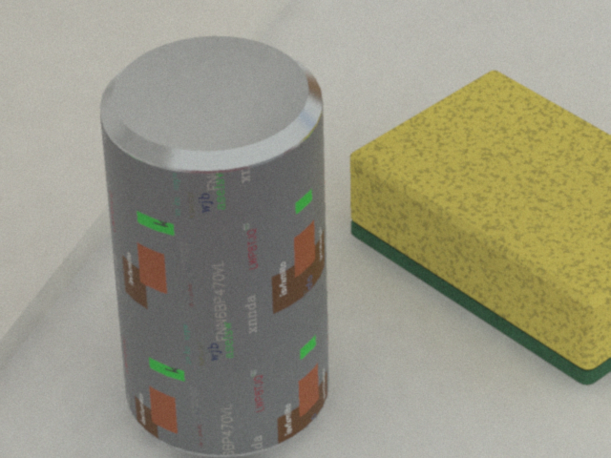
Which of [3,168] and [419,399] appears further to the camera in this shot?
[3,168]

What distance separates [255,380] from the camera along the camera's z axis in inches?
30.01

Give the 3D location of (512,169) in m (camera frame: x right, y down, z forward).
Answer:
(0.070, -0.020, 0.840)

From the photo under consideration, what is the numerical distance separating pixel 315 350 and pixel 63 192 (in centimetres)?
14.2

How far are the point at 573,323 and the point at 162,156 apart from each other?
0.527ft

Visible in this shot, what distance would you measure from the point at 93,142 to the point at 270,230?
0.601ft

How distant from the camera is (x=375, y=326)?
0.83 m

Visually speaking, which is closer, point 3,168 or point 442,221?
point 442,221

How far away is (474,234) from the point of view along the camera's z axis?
2.675 feet

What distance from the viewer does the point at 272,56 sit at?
29.34 inches

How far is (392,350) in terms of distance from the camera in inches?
32.44

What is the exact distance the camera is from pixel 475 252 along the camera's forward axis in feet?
2.69

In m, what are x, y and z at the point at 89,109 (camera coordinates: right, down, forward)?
(-0.080, -0.044, 0.913)

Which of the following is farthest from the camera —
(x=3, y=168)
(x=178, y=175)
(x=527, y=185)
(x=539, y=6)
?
(x=539, y=6)

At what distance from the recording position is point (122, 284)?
759mm

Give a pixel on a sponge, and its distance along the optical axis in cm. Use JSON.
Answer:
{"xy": [499, 216], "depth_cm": 82.0}

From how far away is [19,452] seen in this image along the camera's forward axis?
2.592 feet

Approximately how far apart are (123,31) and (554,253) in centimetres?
22.6
